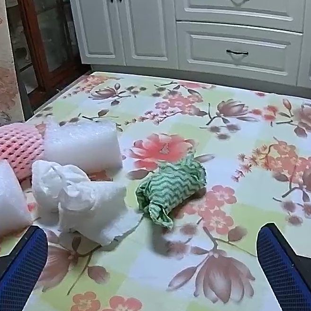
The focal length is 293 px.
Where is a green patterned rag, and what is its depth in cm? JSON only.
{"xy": [173, 188], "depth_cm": 26.4}
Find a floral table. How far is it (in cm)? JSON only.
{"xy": [294, 219], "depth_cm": 25.5}
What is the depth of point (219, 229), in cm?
25.9
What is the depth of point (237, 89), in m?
0.468
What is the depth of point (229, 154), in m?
0.341
